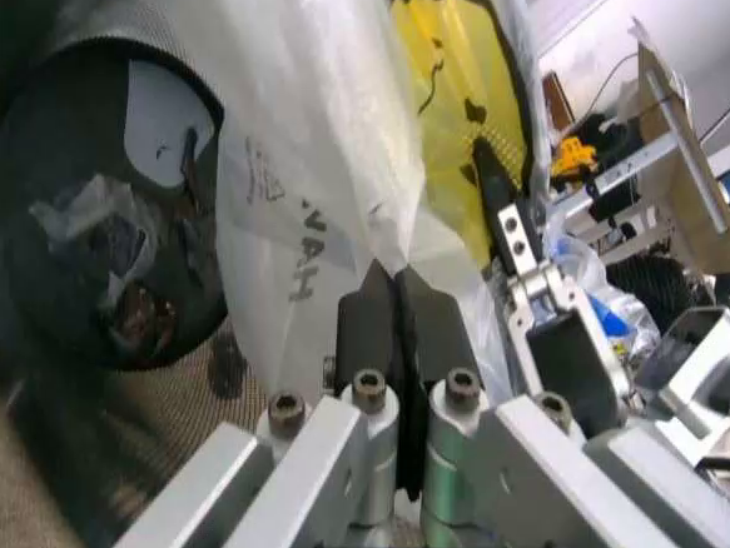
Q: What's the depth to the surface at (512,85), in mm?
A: Its depth is about 197 millimetres.
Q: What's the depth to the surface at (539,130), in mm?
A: Its depth is about 203 millimetres.
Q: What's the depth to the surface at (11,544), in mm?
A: Its depth is about 344 millimetres.
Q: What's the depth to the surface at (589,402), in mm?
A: Its depth is about 176 millimetres.
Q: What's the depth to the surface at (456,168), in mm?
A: Its depth is about 217 millimetres.
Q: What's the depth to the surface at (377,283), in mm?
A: Its depth is about 123 millimetres.
